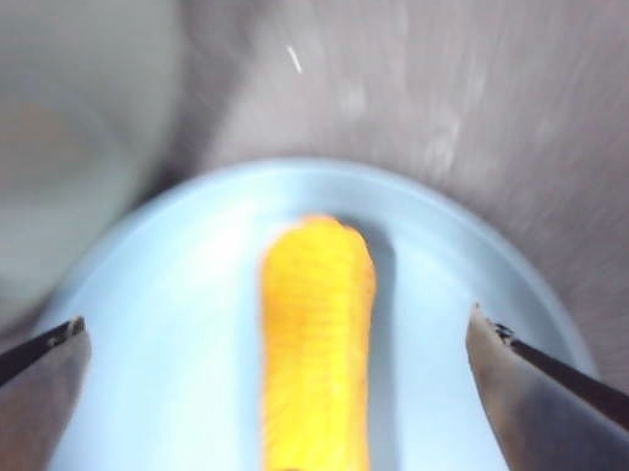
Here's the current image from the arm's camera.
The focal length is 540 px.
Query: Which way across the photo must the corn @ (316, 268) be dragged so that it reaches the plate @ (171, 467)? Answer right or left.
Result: Left
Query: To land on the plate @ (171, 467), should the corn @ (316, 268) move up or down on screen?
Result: Down
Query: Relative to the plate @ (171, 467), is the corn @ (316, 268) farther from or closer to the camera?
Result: Farther
